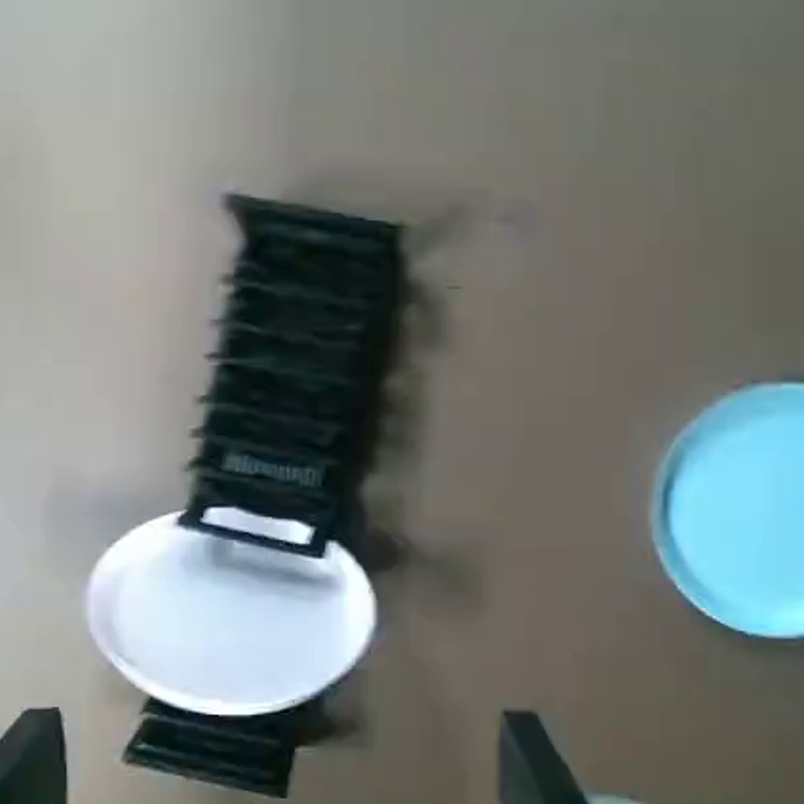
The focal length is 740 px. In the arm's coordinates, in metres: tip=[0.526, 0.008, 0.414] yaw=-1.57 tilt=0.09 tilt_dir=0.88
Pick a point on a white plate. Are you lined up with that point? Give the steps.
White plate: pixel (221, 628)
Going straight down, the gripper lands at: (354, 497)
Gap right in the picture ≈ -0.085 m
Gap up in the picture ≈ -0.077 m
Picture right, in the arm's axes = (cos(yaw), sin(yaw)) = (cos(-1.57), sin(-1.57)) = (0.001, -1.000)
Picture up, in the arm's axes = (-sin(yaw), cos(yaw)) = (1.000, 0.001)
Move = gap right × picture right + gap up × picture up = -0.085 × (0.001, -1.000) + (-0.077) × (1.000, 0.001) = (-0.077, 0.085) m
New position = tip + move = (0.526, 0.008) + (-0.077, 0.085) = (0.449, 0.093) m
Length of the move = √((-0.077)² + 0.085²) = 0.115 m
Lined up (within 0.02 m)? 0.115 ≥ 0.02, so no
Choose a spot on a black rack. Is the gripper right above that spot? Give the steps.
Black rack: pixel (301, 356)
Going straight down, the gripper lands at: (354, 497)
Gap right in the picture ≈ -0.036 m
Gap up in the picture ≈ 0.105 m
Picture right, in the arm's axes = (cos(yaw), sin(yaw)) = (cos(-1.57), sin(-1.57)) = (0.001, -1.000)
Picture up, in the arm's axes = (-sin(yaw), cos(yaw)) = (1.000, 0.001)
Move = gap right × picture right + gap up × picture up = -0.036 × (0.001, -1.000) + 0.105 × (1.000, 0.001) = (0.105, 0.036) m
New position = tip + move = (0.526, 0.008) + (0.105, 0.036) = (0.631, 0.044) m
Length of the move = √(0.105² + 0.036²) = 0.111 m
Lined up (within 0.02 m)? 0.111 ≥ 0.02, so no
